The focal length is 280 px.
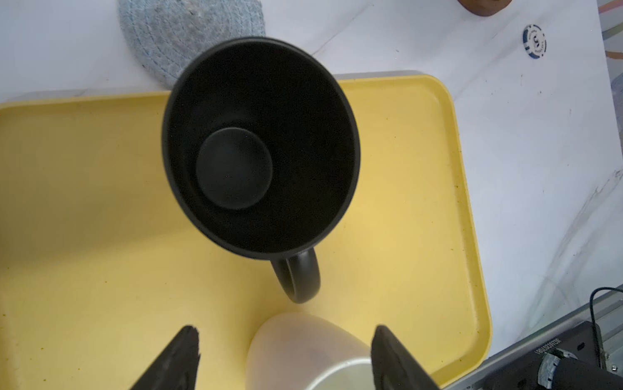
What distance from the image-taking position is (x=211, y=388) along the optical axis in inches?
7.93

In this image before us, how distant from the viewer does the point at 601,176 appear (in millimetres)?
429

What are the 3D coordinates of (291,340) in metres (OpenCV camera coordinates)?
(-0.013, 0.079, 0.167)

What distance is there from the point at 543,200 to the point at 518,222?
0.177ft

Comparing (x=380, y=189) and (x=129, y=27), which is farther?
(x=380, y=189)

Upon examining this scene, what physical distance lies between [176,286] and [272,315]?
7.6cm

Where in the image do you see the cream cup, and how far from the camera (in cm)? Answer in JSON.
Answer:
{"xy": [305, 357], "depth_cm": 14.4}

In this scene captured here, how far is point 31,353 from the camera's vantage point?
15.7 centimetres

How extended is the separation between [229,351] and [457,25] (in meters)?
0.379

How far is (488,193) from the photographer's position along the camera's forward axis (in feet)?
1.093

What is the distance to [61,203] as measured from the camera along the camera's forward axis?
16.4cm

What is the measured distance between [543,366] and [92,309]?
44.1 cm

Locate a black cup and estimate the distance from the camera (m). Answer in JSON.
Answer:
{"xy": [261, 148], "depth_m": 0.212}

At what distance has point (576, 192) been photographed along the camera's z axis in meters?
0.403

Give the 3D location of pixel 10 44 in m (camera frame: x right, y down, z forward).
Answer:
(-0.190, -0.088, 0.156)

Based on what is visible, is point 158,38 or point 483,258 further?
point 483,258

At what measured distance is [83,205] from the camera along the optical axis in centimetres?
16.9

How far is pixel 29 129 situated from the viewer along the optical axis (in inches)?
6.16
